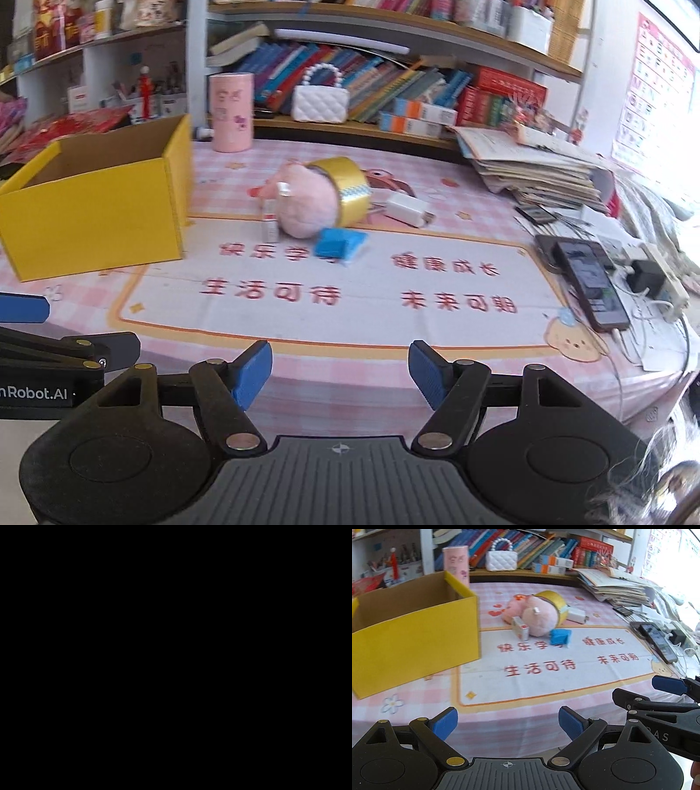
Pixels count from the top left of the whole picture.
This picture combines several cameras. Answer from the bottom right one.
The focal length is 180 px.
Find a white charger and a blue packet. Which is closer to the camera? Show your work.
White charger: at (576, 615), depth ≈ 44.1 cm
Blue packet: at (559, 637), depth ≈ 35.5 cm
Compare the depths: 35.5 < 44.1
Answer: blue packet
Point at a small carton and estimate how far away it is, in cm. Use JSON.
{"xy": [520, 628], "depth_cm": 35.6}
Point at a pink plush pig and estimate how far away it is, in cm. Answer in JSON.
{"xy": [538, 616], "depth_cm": 33.4}
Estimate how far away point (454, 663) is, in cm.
29.3
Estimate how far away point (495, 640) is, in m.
0.363
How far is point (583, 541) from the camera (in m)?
0.664
